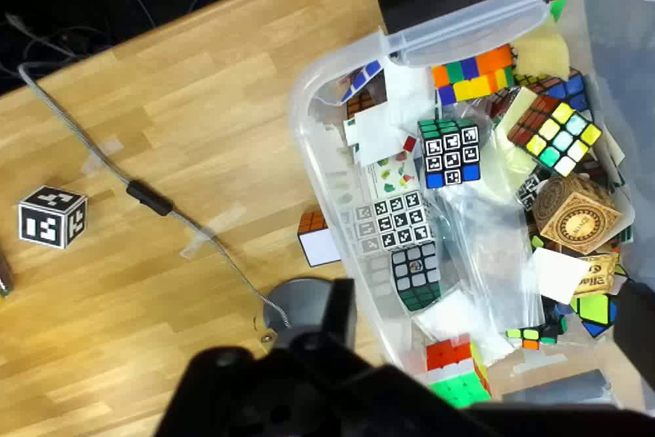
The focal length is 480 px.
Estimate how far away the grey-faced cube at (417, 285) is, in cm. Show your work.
Physical span ≈ 7.1 cm
Opposite edges: (412, 246), (421, 309)
Span in pixels = √((421 − 412)² + (309 − 246)²) = 64 px
Depth = focal length × physical span ÷ span in pixels = 480 × 7.1 ÷ 64 = 53.2 cm
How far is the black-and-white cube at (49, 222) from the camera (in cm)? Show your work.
Physical span ≈ 7.7 cm
Opposite edges: (44, 246), (58, 188)
Span in pixels = √((58 − 44)² + (246 − 188)²) = 60 px
Depth = focal length × physical span ÷ span in pixels = 480 × 7.7 ÷ 60 = 61.6 cm
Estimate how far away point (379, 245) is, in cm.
53.2
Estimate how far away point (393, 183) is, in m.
0.539
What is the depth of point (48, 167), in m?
0.631
